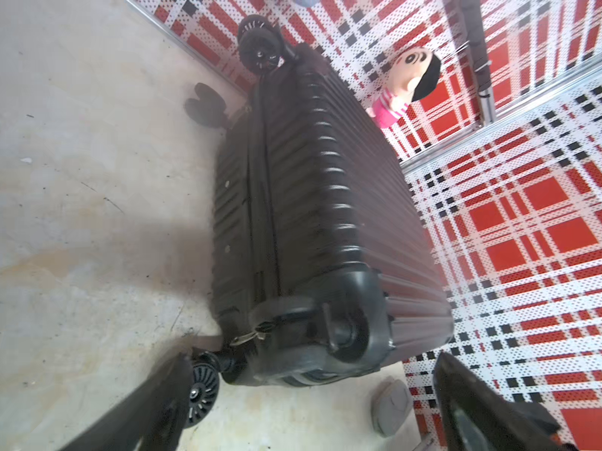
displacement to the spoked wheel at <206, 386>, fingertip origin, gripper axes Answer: left 3.9 inches, down 6.0 inches, forward 3.5 inches
